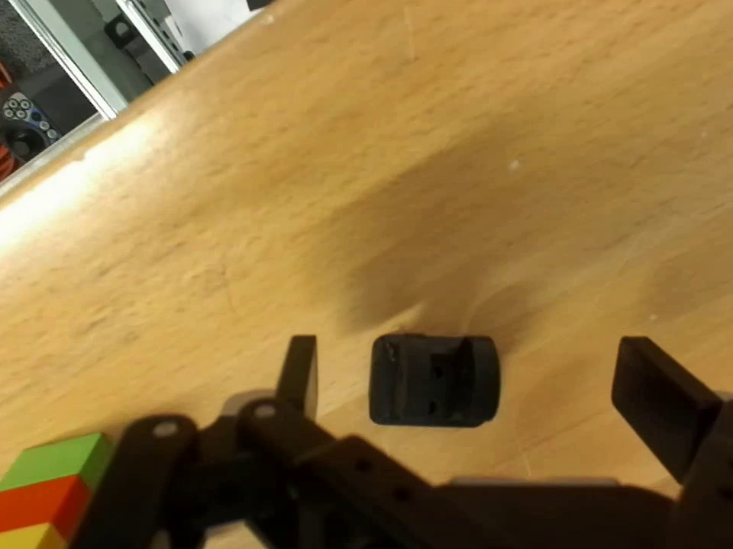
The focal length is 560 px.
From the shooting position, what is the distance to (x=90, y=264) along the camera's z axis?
16.9 centimetres

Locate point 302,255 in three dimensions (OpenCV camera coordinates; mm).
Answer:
(-19, -6, 170)

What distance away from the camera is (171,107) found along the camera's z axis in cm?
14.9

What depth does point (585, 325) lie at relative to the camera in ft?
0.60

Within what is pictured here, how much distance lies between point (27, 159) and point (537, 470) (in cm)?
108.0

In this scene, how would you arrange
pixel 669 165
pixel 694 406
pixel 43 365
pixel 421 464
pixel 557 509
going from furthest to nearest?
pixel 421 464 > pixel 43 365 > pixel 669 165 > pixel 694 406 > pixel 557 509

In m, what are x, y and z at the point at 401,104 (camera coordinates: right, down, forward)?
(0.009, -0.046, 0.151)

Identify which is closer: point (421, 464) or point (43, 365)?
point (43, 365)

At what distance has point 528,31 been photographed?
0.473ft

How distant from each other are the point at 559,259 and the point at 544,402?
55 millimetres

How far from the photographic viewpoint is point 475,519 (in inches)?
3.07

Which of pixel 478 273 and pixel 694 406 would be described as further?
pixel 478 273

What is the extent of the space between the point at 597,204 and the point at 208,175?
0.11 metres

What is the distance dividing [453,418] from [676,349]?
80 mm

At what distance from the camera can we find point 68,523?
170mm

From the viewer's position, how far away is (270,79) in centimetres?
14.7

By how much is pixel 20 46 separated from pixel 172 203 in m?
1.10

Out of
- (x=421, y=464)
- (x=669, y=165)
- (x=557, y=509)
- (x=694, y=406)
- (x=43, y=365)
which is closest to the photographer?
(x=557, y=509)

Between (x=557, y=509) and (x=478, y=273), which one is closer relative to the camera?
(x=557, y=509)

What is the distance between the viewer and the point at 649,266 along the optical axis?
0.17m

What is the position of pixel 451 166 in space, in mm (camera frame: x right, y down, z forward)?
(24, -31, 159)

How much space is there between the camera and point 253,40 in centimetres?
14.3

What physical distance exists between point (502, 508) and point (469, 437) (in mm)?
118
